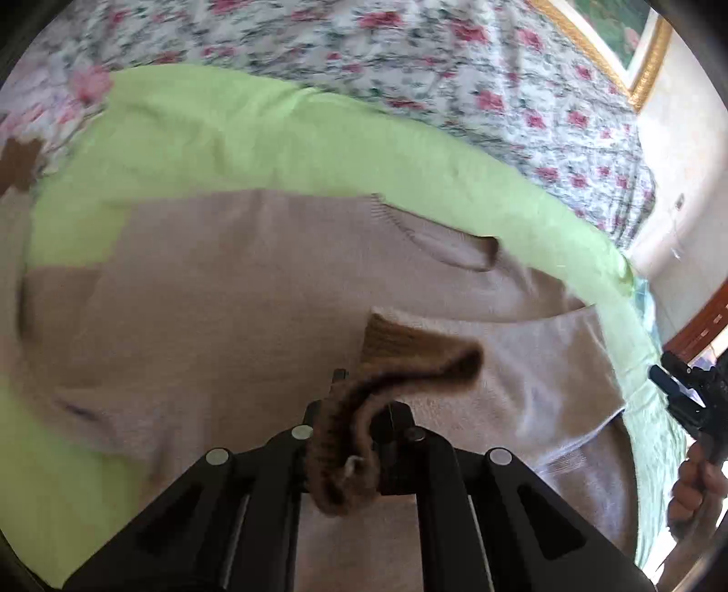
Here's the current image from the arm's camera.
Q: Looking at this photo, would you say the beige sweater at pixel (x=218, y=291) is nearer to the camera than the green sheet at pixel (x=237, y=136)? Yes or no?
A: yes
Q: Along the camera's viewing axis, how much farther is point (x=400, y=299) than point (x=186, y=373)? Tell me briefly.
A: 9.0 centimetres behind.
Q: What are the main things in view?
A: Garment, green sheet, floral fabric, gripper, picture frame, a hand
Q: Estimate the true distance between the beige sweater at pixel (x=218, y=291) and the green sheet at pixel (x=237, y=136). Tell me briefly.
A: ~19.3 centimetres
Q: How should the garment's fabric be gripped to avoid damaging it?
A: Pinch it gently, without yanking
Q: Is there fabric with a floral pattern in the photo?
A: Yes, behind the green sheet
